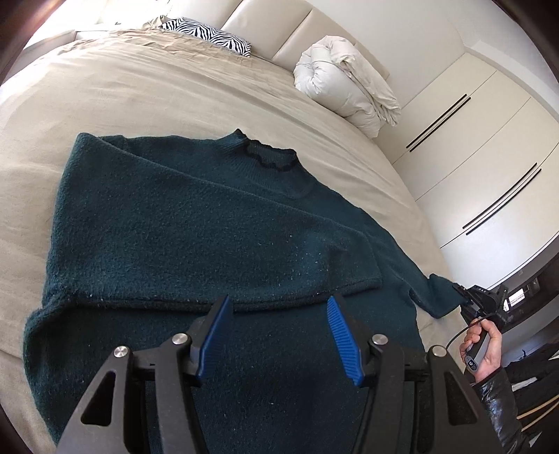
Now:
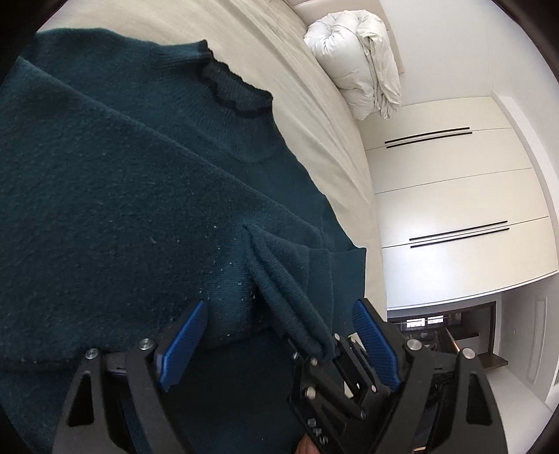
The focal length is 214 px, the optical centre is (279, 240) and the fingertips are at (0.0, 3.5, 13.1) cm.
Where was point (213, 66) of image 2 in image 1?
[251, 144]
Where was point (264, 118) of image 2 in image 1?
[296, 167]
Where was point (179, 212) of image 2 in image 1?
[268, 229]
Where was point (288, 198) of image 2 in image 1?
[332, 215]
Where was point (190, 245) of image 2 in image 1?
[280, 246]
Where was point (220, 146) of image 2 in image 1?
[277, 192]
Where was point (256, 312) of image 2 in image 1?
[333, 279]
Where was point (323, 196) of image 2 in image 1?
[360, 209]
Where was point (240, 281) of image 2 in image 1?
[316, 261]
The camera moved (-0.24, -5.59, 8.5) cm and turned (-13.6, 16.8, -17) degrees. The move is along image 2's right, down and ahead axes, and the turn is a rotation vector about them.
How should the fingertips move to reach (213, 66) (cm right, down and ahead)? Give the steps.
Match in image 1: (251, 144)
Lens distortion: too large to triangulate
Depth by eye ~ 13.0 cm
Right of the camera ~ -5.5 cm
Down from the camera ~ -14.7 cm
From the fingertips = (right, down, depth) - fingertips = (-5.5, -14.7, 13.0) - (0.0, 3.5, 13.1) = (-5.5, -18.2, -0.1) cm
Between the fingers? no
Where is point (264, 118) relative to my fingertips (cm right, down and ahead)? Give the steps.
Match in image 1: (296, 167)
Lens distortion: too large to triangulate
Depth by eye ~ 19.1 cm
Right of the camera ~ -1.5 cm
Down from the camera ~ -12.3 cm
From the fingertips = (right, down, depth) - fingertips = (-1.5, -12.3, 19.1) - (0.0, 3.5, 13.1) = (-1.5, -15.8, 6.0) cm
Between the fingers? no
